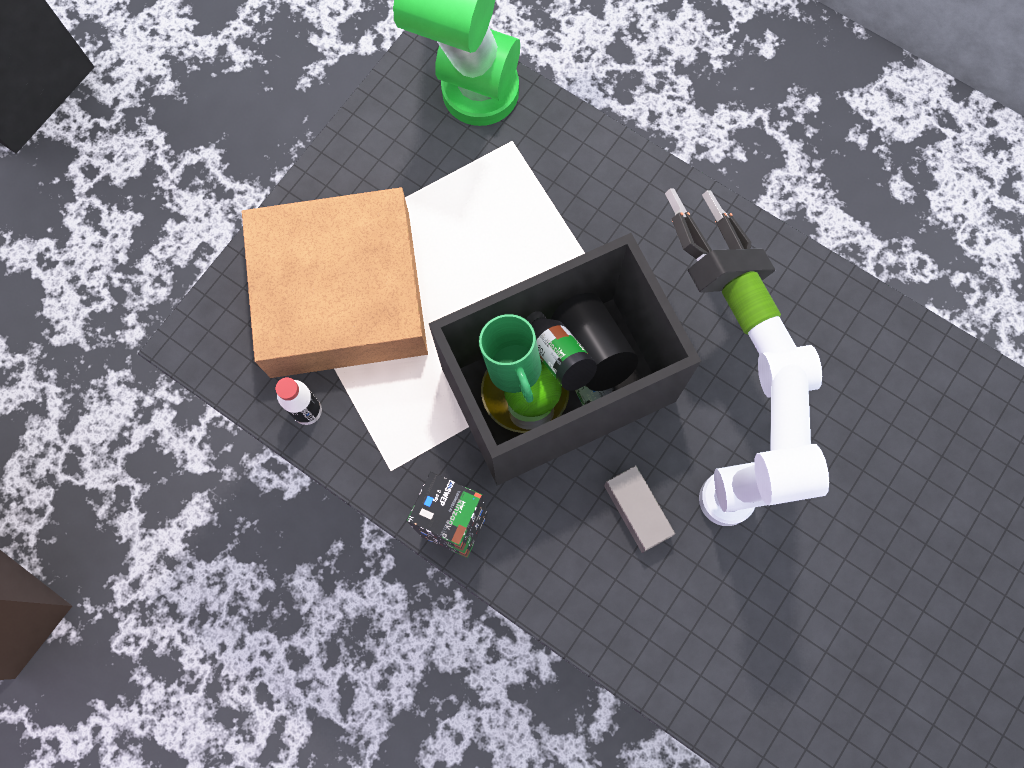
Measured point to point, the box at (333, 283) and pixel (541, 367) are 0.33 meters apart.
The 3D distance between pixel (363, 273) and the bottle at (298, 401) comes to 0.21 meters.
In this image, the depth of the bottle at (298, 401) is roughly 1.38 meters.
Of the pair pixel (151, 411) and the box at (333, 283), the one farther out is pixel (151, 411).
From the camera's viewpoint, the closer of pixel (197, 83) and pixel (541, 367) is pixel (541, 367).
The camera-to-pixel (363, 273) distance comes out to 1.44 meters.
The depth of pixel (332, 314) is 1.43 meters.
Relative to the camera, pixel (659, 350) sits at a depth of 1.39 meters.
